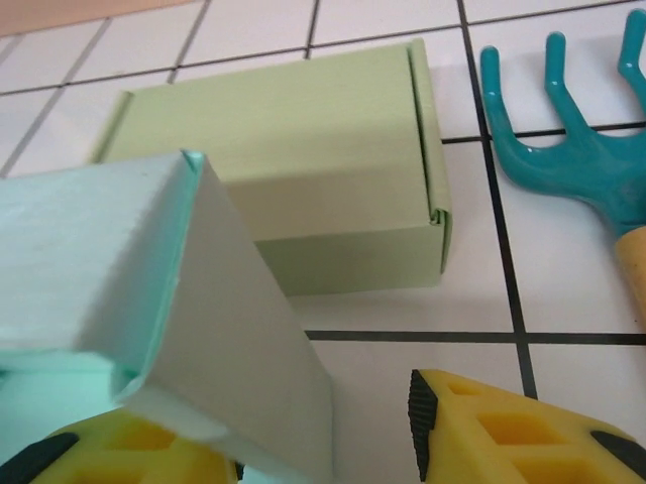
Question: If this photo were printed as a transparency, would the teal hand rake appear on the left or right when viewed face-up?
a: left
b: right
Answer: b: right

Question: Would a rule saying the gripper must be to the right of the teal hand rake, in the camera's view, be satisfied?
a: yes
b: no
Answer: b: no

